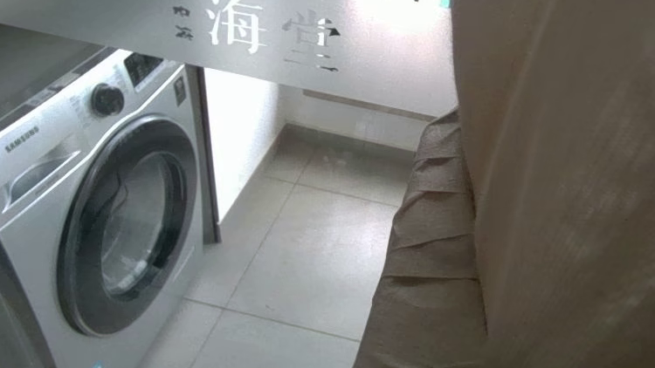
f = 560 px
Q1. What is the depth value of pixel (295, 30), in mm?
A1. 363 mm.

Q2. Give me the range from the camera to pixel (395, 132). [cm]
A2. 201.0 cm.

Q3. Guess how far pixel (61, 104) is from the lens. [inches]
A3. 39.5 in.

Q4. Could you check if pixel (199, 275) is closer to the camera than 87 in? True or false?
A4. True.

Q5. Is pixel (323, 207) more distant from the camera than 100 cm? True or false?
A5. True.

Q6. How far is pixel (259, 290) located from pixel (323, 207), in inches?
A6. 14.7 in.

